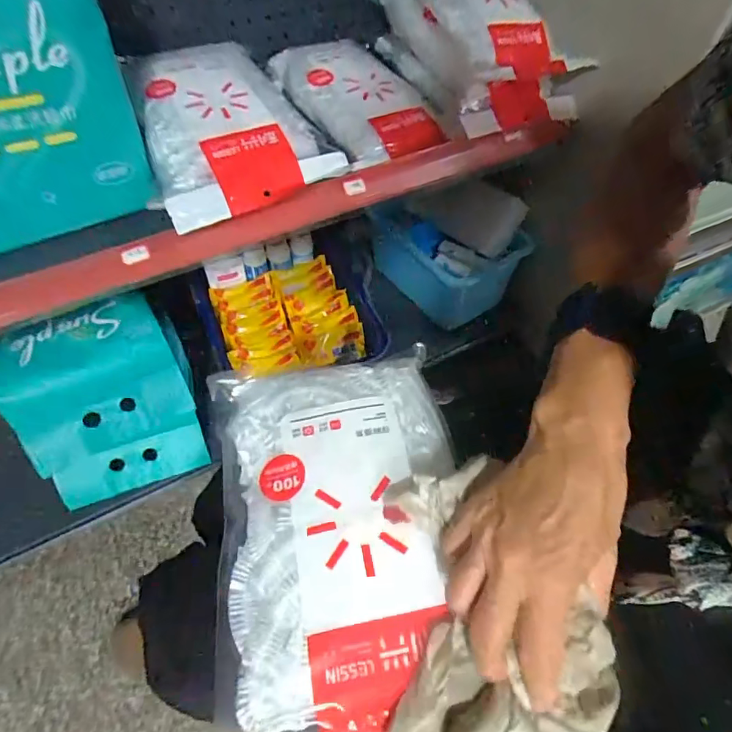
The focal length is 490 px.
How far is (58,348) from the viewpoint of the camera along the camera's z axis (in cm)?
59.5

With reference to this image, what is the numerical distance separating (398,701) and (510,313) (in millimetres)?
659

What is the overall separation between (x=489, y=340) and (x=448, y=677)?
64.0 centimetres

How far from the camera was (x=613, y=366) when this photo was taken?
0.277m

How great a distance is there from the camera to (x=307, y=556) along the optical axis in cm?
31.0

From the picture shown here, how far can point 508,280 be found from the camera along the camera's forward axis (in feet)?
2.616

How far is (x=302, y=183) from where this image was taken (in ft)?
1.676

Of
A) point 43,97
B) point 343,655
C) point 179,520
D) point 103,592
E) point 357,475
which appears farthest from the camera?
point 179,520

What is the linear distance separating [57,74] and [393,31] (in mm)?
449

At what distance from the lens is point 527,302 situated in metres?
0.820

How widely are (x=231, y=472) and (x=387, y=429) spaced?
12.2 centimetres

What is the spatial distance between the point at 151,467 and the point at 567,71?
0.753 m

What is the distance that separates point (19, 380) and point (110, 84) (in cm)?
34.5

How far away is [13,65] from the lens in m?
0.384

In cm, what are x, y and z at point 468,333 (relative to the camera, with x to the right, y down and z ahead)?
(17.9, -5.6, 85.4)

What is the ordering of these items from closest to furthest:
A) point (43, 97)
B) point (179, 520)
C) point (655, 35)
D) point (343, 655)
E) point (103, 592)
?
point (343, 655), point (43, 97), point (655, 35), point (103, 592), point (179, 520)

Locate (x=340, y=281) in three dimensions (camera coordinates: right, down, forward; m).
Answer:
(-0.046, -0.148, 0.857)

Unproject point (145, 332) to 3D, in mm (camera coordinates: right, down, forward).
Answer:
(-277, -42, 611)

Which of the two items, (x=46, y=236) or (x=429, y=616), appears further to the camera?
(x=46, y=236)

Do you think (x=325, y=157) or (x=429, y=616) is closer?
(x=429, y=616)

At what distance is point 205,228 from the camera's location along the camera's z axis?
0.493 metres

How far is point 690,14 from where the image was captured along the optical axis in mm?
587

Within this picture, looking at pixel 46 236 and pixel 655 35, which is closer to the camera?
pixel 46 236
